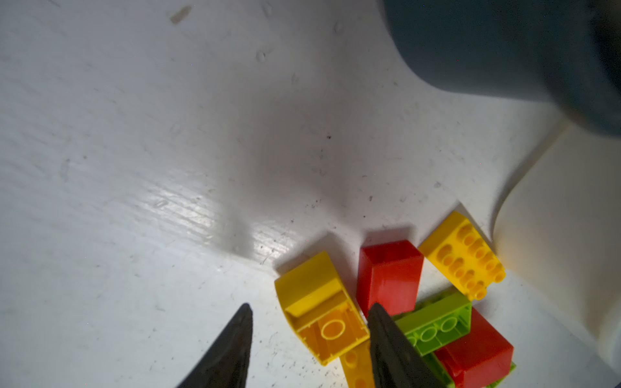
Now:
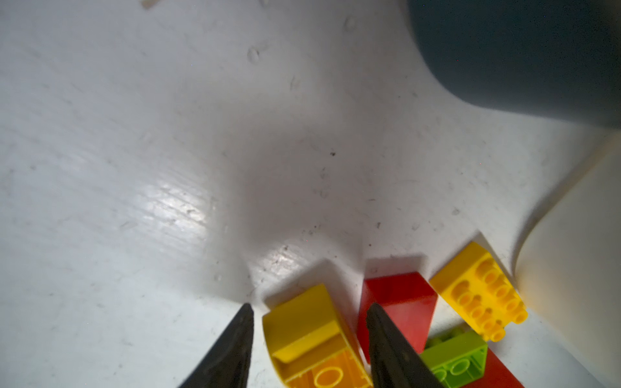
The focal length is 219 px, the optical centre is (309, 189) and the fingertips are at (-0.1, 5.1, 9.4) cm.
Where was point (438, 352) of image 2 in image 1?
[428, 312]
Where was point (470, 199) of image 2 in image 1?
[449, 174]
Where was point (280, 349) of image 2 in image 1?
[291, 304]
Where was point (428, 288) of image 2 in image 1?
[415, 251]
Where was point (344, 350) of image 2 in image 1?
[345, 302]
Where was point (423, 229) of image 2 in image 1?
[410, 201]
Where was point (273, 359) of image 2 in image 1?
[286, 313]
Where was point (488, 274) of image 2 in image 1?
[467, 237]
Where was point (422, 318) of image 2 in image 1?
[412, 282]
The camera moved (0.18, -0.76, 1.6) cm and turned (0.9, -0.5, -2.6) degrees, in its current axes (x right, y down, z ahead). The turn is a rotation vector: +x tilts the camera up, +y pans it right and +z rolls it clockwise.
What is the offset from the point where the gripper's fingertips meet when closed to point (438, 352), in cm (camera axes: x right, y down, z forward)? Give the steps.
In image 1: (428, 312)
Lens distortion: small
With the camera's turn undone = (428, 312) rotated by (-0.9, 0.5, 2.6) degrees = (426, 323)
Disparity in y = 323 - 352 = -29 px
Pixels from centre = 323 - 189 = 134 px
Depth = (focal length × move down - pixels from centre × move ahead) / disparity = (219 × (-0.76) - 134 × 1.6) / (-29) = (-166.44 - 214.4) / (-29) = -380.84 / (-29) = 13.1 cm
Right of the camera ≈ 7.7 cm
Down from the camera ≈ 9.2 cm
Offset = (right, down, depth) - fingertips = (7.7, 9.2, 13.1) - (-0.1, 5.1, 9.4) = (7.8, 4.1, 3.7) cm
If I closed now, would that point be between the fingertips? no
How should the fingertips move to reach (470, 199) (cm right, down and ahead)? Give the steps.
In image 1: (449, 174)
Lens distortion: small
With the camera's turn undone = (449, 174) rotated by (-0.9, 0.5, 2.6) degrees = (452, 184)
Disparity in x = 452 - 470 = -18 px
Pixels from centre = 452 - 309 = 143 px
Depth = (focal length × move right - pixels from centre × move ahead) / disparity = (219 × 0.18 - 143 × 1.6) / (-18) = (39.42 - 228.8) / (-18) = -189.38 / (-18) = 10.5 cm
Right of the camera = (x - centre x) × depth / focal length = (470 - 309) × 10.5 / 219 = 7.7 cm
Down from the camera = (y - centre y) × depth / focal length = (199 - 189) × 10.5 / 219 = 0.5 cm
Offset = (right, down, depth) - fingertips = (7.7, 0.5, 10.5) - (-0.1, 5.1, 9.4) = (7.8, -4.6, 1.1) cm
If I closed now, would that point be between the fingertips? no
